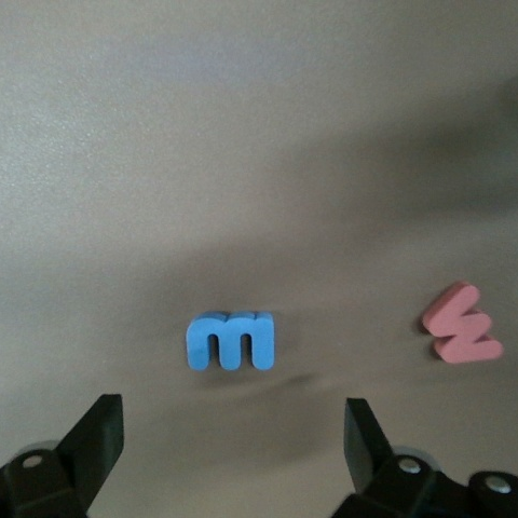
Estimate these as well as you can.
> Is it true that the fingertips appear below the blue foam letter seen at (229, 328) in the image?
Yes.
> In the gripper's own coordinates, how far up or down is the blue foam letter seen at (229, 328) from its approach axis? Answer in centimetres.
Go 3.4 centimetres up.
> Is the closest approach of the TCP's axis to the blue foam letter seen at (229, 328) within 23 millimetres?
No
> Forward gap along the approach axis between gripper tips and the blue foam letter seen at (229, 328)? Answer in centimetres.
1.4 centimetres or so.
